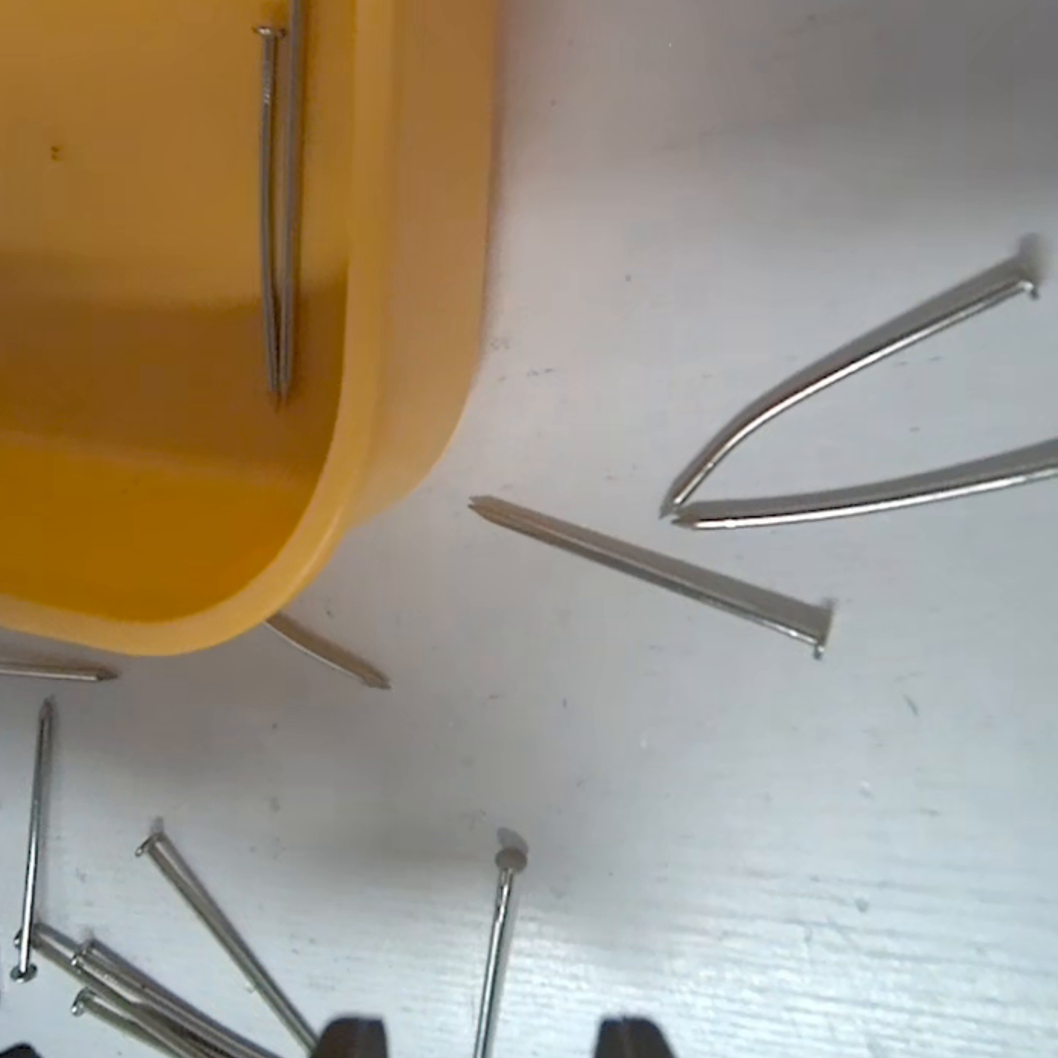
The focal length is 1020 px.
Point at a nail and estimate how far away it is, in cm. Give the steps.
Position in the image: (808, 621)
Edge pixels: (520, 505), (829, 633)
Size in the image = sqrt((829 - 520)^2 + (633 - 505)^2) = 334 px
Actual size ≈ 6.4 cm
Distance = focal length * actual size / size in the image = 1020 * 6.4 / 334 = 19.5 cm
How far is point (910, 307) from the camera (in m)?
0.178
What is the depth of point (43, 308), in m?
0.250
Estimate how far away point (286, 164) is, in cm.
21.7
